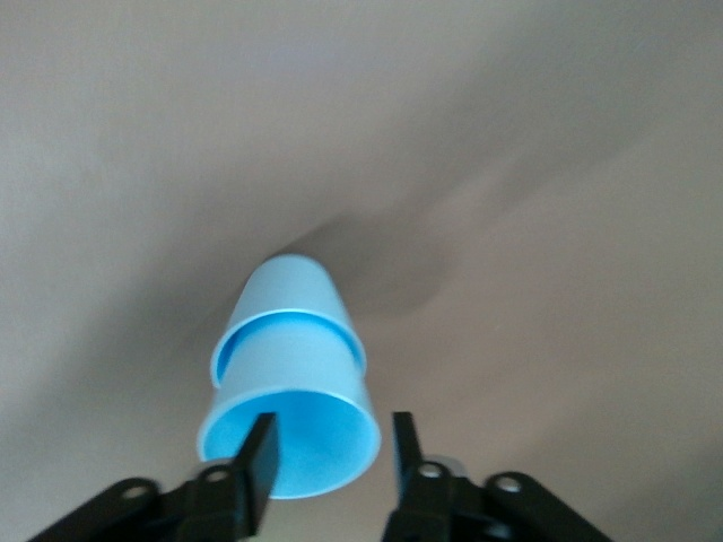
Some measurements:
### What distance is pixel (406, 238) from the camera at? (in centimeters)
28.2

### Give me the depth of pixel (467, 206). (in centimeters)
27.6

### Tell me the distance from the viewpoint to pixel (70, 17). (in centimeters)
20.9

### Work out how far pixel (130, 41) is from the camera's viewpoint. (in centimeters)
21.6

